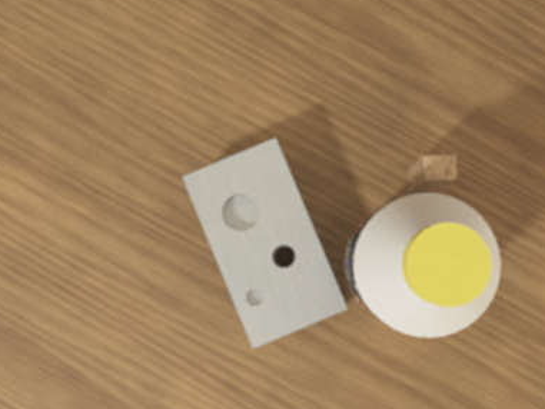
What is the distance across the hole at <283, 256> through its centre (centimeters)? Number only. 1.2
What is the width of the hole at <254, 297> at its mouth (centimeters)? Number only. 0.9
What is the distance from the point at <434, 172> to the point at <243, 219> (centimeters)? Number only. 10.1
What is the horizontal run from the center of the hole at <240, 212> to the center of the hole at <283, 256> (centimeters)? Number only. 3.2
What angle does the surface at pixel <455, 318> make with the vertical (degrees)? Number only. 31
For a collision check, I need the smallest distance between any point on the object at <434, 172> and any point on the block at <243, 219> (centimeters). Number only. 5.8
